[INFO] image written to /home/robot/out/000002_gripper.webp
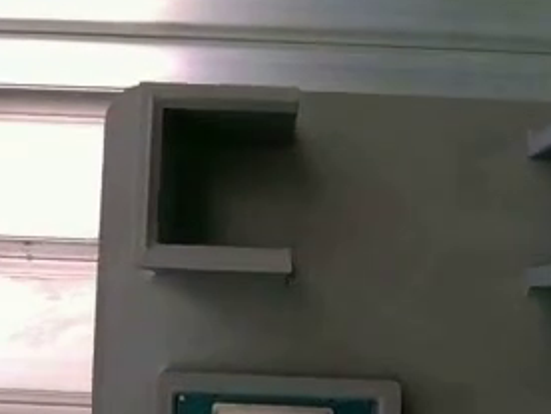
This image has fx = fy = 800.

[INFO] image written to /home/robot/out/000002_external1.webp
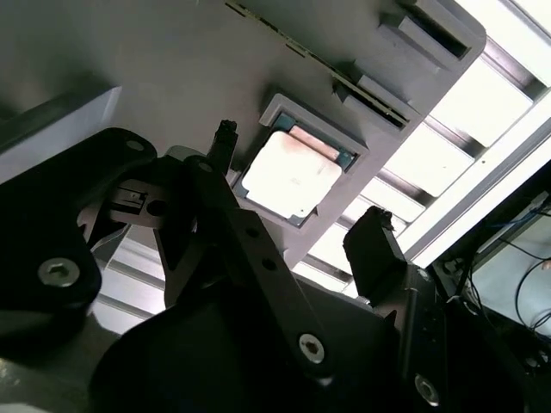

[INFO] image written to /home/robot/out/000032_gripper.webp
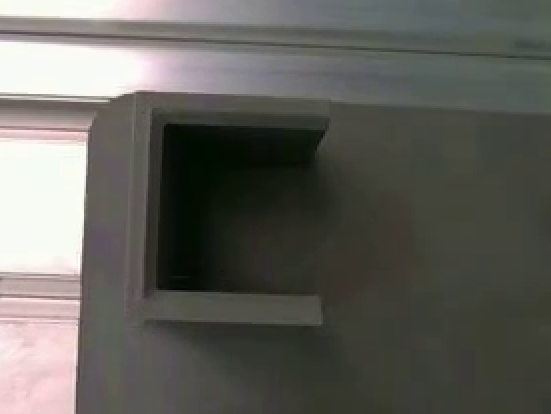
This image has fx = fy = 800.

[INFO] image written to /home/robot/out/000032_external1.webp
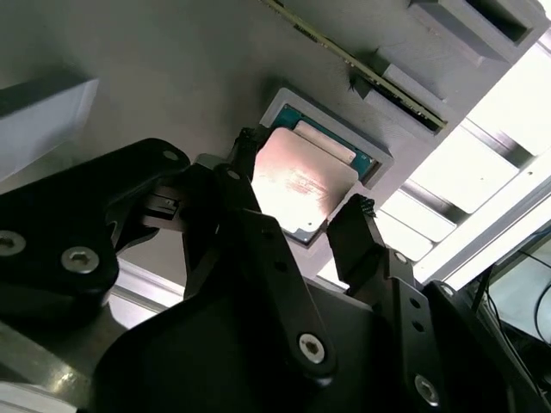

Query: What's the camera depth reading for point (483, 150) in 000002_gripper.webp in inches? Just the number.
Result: 8.0
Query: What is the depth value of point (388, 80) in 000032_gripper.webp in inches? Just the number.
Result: 7.3
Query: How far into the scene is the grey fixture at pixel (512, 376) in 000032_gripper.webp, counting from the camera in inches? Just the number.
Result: 6.7
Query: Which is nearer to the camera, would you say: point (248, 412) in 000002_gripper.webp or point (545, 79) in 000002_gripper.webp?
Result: point (248, 412) in 000002_gripper.webp
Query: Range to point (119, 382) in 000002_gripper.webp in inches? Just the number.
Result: 7.7
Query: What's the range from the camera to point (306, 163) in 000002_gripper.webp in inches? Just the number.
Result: 7.9
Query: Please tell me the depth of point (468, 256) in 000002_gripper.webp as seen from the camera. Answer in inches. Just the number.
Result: 7.9
